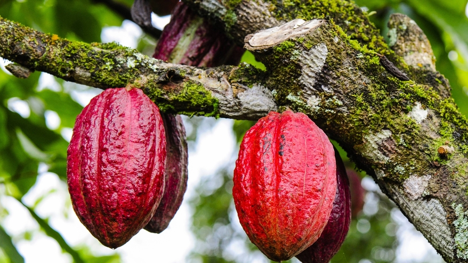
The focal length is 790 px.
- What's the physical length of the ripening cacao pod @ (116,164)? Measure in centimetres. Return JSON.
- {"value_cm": 15.0}
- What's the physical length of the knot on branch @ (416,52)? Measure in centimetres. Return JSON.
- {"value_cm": 10.8}
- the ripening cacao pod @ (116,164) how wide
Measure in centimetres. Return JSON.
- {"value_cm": 9.2}
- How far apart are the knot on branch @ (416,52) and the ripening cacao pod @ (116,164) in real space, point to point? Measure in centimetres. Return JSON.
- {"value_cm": 34.8}
